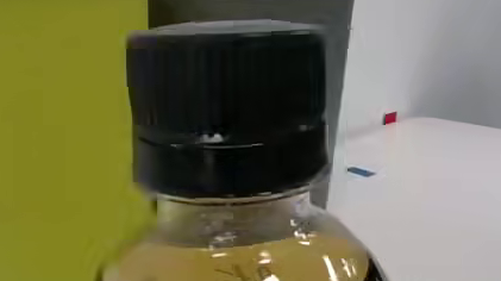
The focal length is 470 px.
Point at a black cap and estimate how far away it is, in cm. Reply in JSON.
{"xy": [211, 110], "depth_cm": 7.8}
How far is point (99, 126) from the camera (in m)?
0.265
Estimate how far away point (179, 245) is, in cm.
8.9
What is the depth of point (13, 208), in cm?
25.1
